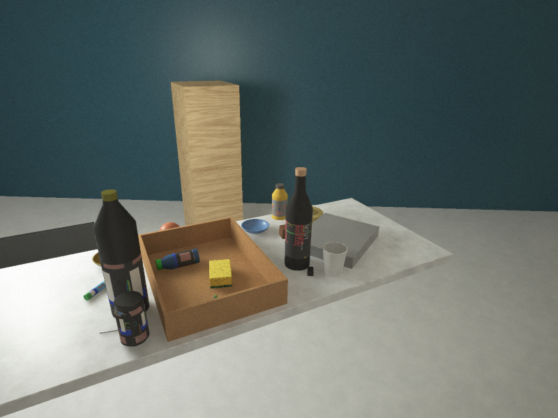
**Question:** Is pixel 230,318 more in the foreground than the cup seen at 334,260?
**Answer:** yes

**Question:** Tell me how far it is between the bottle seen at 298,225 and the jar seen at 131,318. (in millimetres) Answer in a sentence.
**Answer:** distance from the bottle seen at 298,225 to the jar seen at 131,318 is roughly 476 mm

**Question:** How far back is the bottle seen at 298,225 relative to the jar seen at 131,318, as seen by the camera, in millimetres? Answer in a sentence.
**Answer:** The bottle seen at 298,225 is farther from the camera than the jar seen at 131,318 by 251 mm.

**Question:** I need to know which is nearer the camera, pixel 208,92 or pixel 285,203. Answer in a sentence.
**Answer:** For pixel 208,92 versus pixel 285,203, closer to the camera is pixel 285,203.

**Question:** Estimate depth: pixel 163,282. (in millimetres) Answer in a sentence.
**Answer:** The distance between the lens and pixel 163,282 is 995 mm.

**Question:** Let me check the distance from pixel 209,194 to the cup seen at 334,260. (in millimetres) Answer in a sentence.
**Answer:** The direct distance between pixel 209,194 and the cup seen at 334,260 works out to 1950 mm.

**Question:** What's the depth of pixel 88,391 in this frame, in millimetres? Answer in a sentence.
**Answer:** Pixel 88,391 sits 1665 mm from the camera.

